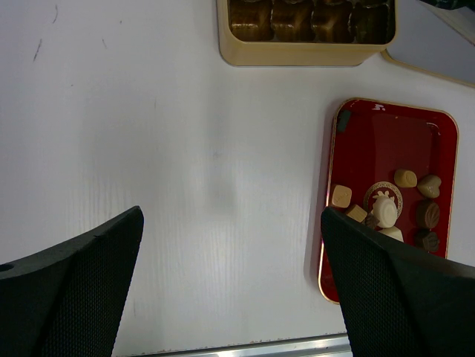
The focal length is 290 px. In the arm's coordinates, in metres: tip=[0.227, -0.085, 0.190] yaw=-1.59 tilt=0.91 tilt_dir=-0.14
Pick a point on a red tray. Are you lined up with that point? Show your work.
Red tray: at (387, 137)
Where the gripper would land if lowered vertically: (206, 200)
Offset right in the picture ≈ 0.221 m
Offset up in the picture ≈ 0.076 m
Picture right, in the arm's axes = (cos(yaw), sin(yaw)) = (cos(-1.59), sin(-1.59)) = (-0.019, -1.000)
Picture up, in the arm's axes = (-sin(yaw), cos(yaw)) = (1.000, -0.019)
Move = offset right × picture right + offset up × picture up = 0.221 × (-0.019, -1.000) + 0.076 × (1.000, -0.019) = (0.072, -0.222) m
Target = tip + move = (0.227, -0.085) + (0.072, -0.222) = (0.299, -0.307) m
Distance to move = √(0.072² + (-0.222)²) = 0.233 m
Lined up (within 0.02 m)? 0.233 ≥ 0.02, so no
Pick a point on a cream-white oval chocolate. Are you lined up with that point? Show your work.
Cream-white oval chocolate: at (384, 208)
Where the gripper would land if lowered vertically: (206, 200)
Offset right in the picture ≈ 0.210 m
Offset up in the picture ≈ -0.010 m
Picture right, in the arm's axes = (cos(yaw), sin(yaw)) = (cos(-1.59), sin(-1.59)) = (-0.019, -1.000)
Picture up, in the arm's axes = (-sin(yaw), cos(yaw)) = (1.000, -0.019)
Move = offset right × picture right + offset up × picture up = 0.210 × (-0.019, -1.000) + (-0.010) × (1.000, -0.019) = (-0.014, -0.210) m
Target = tip + move = (0.227, -0.085) + (-0.014, -0.210) = (0.213, -0.295) m
Distance to move = √((-0.014)² + (-0.210)²) = 0.210 m
Lined up (within 0.02 m)? 0.210 ≥ 0.02, so no
